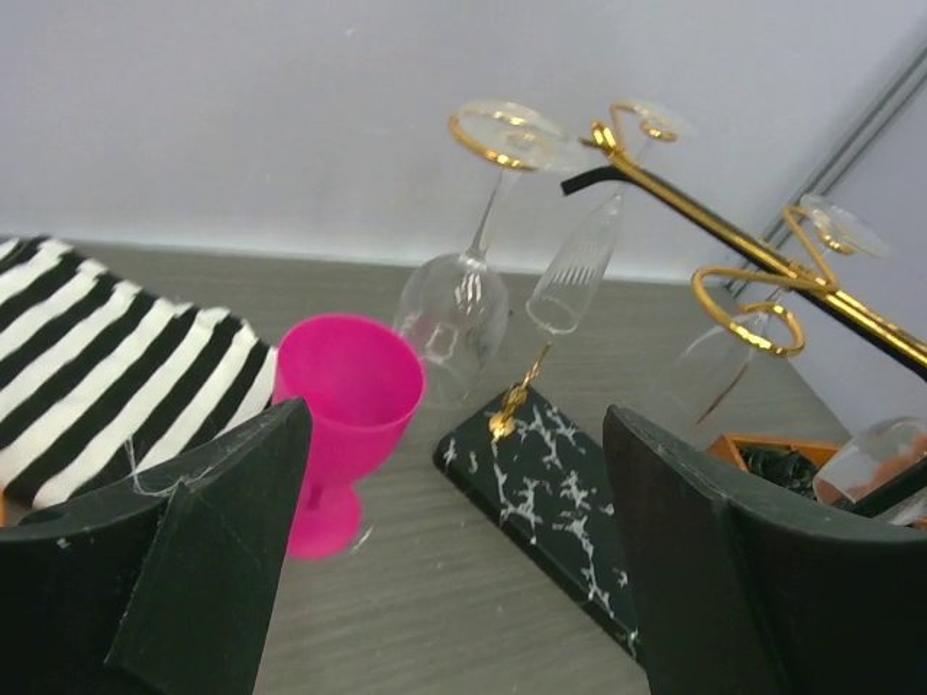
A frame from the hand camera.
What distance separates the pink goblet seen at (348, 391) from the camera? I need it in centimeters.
Maybe 36.9 cm.

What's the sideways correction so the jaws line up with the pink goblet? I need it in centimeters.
Looks like 7.3 cm to the left.

